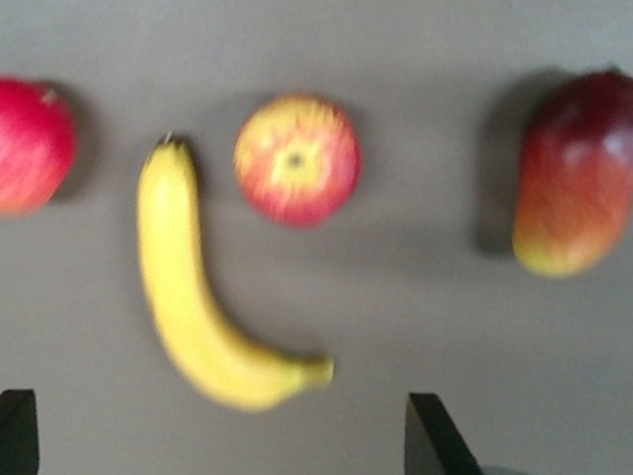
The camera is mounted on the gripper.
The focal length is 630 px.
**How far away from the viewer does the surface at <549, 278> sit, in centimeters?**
42.9 centimeters.

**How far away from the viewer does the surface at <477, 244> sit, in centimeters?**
42.0 centimeters.

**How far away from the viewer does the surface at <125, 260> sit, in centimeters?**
41.2 centimeters.

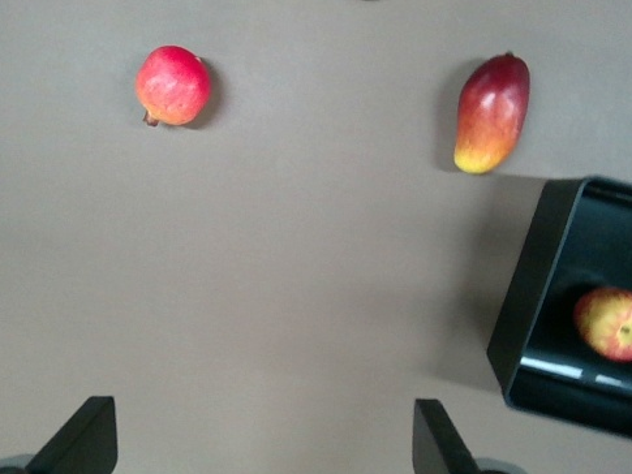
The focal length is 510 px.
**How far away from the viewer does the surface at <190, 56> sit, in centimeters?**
51.4 centimeters.

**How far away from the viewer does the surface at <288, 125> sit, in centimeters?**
56.9 centimeters.

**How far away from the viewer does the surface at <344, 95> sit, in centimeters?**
56.0 centimeters.

